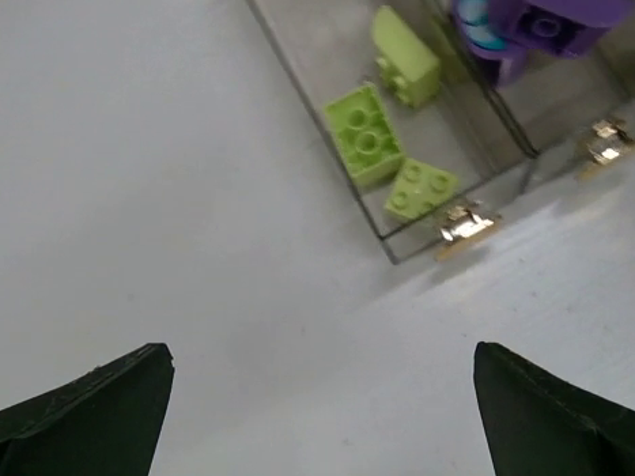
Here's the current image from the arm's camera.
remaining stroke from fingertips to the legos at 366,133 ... 175 mm
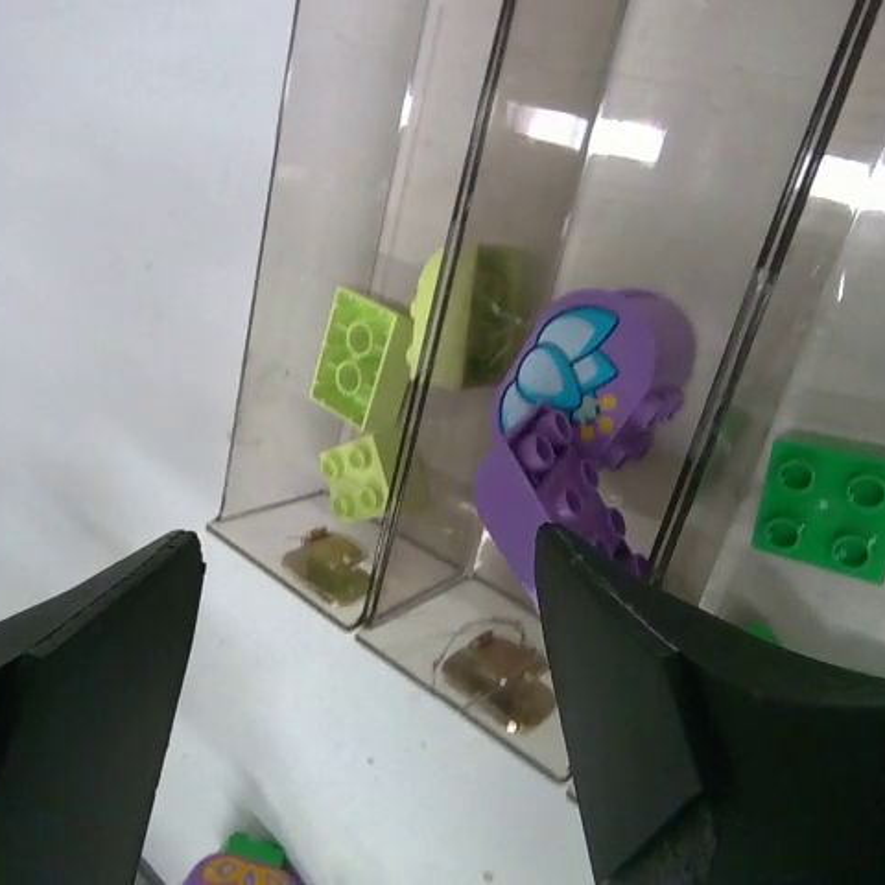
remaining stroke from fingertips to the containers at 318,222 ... 153 mm
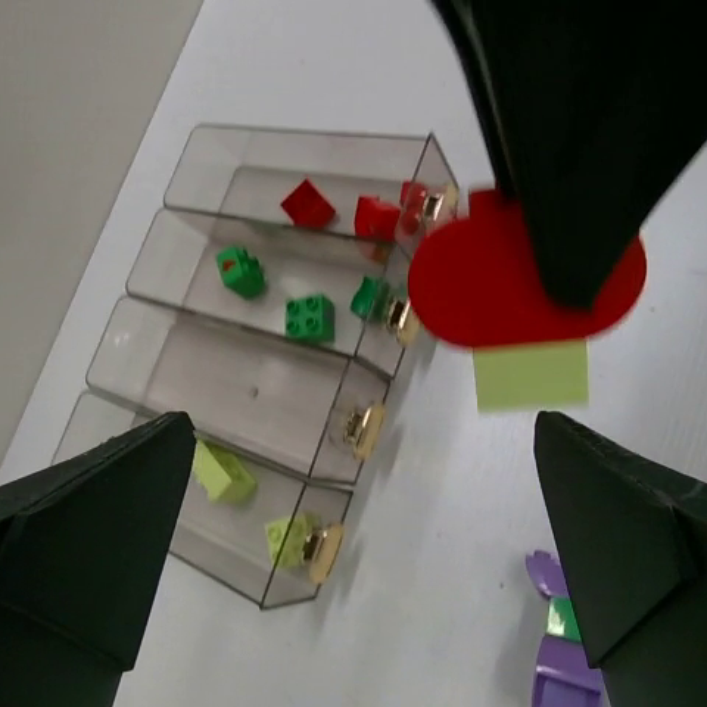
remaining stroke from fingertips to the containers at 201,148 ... 369 mm
